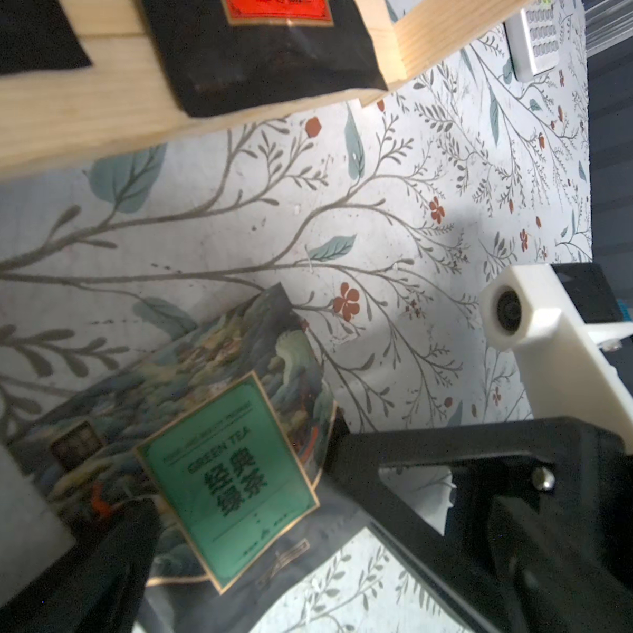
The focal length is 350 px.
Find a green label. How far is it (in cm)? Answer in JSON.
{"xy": [222, 462], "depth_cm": 10.8}
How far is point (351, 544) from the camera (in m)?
0.149
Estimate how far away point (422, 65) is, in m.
0.141
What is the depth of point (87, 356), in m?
0.092
